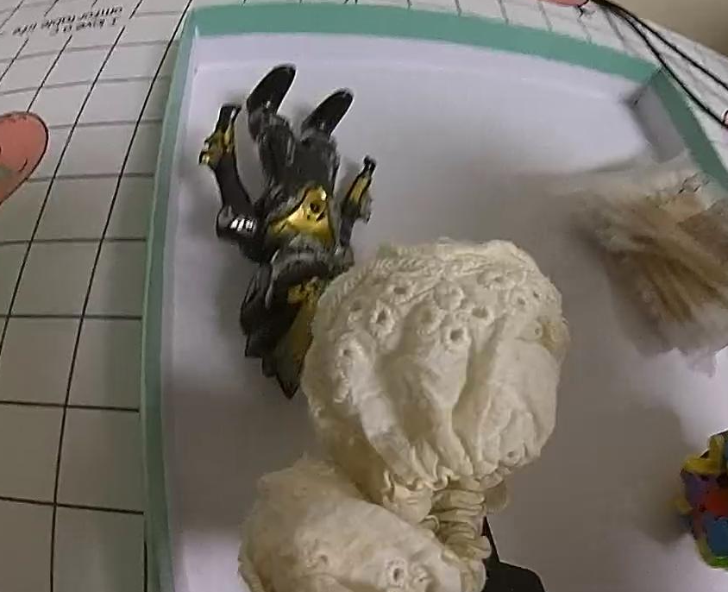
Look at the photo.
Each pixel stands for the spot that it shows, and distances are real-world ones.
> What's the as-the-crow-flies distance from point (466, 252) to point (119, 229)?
13.0 centimeters
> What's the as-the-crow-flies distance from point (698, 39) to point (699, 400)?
39.6 centimeters
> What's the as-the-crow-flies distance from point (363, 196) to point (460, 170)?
4.6 centimeters
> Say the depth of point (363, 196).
17.5 centimeters
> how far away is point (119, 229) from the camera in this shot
16.9 centimeters
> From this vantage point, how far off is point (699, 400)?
17.0 centimeters
